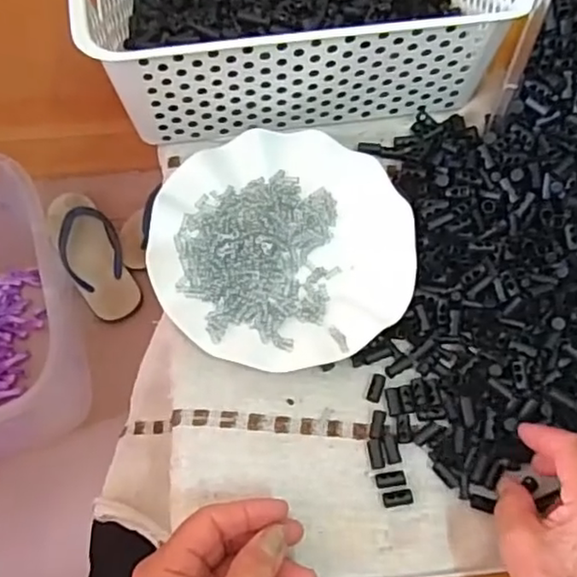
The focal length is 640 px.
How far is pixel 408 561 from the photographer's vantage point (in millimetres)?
386

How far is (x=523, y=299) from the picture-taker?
428 millimetres

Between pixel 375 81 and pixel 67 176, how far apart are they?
68.7 centimetres

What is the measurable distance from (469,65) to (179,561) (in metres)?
0.381

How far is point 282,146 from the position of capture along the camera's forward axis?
0.489 m

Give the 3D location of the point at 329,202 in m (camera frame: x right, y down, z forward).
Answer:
(0.031, -0.064, 0.476)

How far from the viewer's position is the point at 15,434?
0.875 metres

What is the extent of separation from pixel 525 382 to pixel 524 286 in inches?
2.58

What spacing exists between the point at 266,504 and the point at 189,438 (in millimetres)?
74

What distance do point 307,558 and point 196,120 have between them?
0.313 m

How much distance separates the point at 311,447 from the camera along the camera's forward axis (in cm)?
41.4

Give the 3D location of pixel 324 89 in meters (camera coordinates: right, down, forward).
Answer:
(0.026, -0.144, 0.460)

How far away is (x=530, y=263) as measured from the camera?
17.65 inches

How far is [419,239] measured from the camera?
448 millimetres

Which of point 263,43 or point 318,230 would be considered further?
point 318,230

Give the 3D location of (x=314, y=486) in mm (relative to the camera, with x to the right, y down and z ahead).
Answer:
(17, 126, 406)

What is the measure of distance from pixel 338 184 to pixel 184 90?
130 millimetres

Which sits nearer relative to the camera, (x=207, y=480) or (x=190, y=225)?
(x=207, y=480)

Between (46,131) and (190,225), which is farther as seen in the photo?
(46,131)

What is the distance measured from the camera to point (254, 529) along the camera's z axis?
36.4 cm

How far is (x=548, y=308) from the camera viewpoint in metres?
0.434

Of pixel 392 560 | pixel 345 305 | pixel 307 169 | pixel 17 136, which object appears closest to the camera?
pixel 392 560

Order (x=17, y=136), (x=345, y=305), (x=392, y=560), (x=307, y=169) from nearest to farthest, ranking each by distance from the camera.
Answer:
(x=392, y=560), (x=345, y=305), (x=307, y=169), (x=17, y=136)
